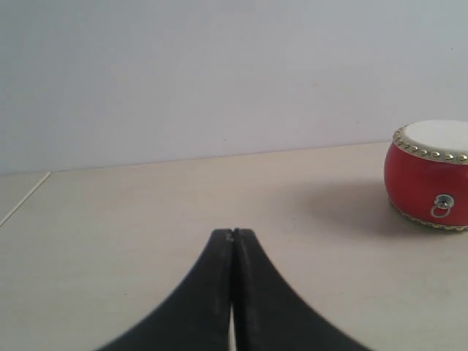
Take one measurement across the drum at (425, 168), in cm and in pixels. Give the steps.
Real span: about 13.0 cm
Edge pixels: (425, 121), (425, 224)
Apparent span = 224 - 121 = 103 px
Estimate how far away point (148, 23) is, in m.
0.593
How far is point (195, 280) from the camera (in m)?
0.084
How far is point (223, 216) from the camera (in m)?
0.506
